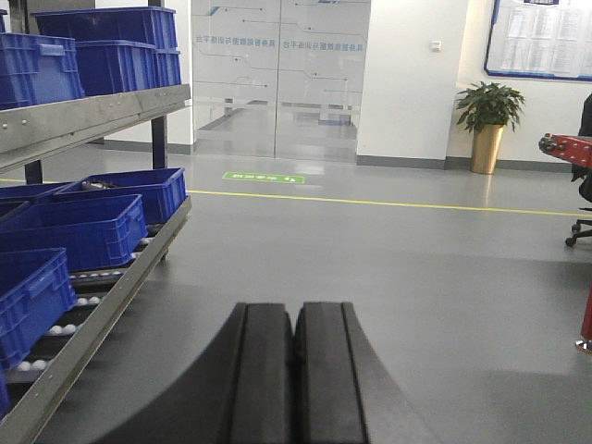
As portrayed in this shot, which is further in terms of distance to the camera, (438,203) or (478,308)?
(438,203)

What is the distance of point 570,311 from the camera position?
2041mm

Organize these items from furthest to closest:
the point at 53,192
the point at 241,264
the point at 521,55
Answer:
the point at 521,55, the point at 241,264, the point at 53,192

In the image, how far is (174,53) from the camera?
187.4 cm

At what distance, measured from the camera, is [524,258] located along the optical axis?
102.24 inches

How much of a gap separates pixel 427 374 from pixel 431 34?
3.79 meters

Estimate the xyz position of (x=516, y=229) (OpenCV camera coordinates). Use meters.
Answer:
(1.516, 0.160, 3.063)

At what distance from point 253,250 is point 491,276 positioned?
1250 mm

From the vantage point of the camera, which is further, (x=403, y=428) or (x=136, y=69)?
(x=136, y=69)

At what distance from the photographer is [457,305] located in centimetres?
204.5

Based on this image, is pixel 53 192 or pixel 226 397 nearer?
pixel 226 397

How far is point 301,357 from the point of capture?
97 millimetres

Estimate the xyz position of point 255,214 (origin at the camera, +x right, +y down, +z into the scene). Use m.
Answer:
(-0.229, 0.060, 3.125)

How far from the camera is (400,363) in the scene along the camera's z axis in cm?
161.9

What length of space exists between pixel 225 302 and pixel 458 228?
1802mm

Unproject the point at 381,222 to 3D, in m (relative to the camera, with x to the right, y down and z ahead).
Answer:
(0.628, 0.115, 3.092)

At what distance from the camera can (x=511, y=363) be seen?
1654 mm

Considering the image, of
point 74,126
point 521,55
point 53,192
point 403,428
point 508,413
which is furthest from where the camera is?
point 521,55

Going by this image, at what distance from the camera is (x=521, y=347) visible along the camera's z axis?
175.5cm

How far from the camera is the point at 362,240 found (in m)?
2.75

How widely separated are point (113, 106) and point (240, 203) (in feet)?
7.09

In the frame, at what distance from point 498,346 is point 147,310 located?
138.8 cm

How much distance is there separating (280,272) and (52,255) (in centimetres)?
123.9
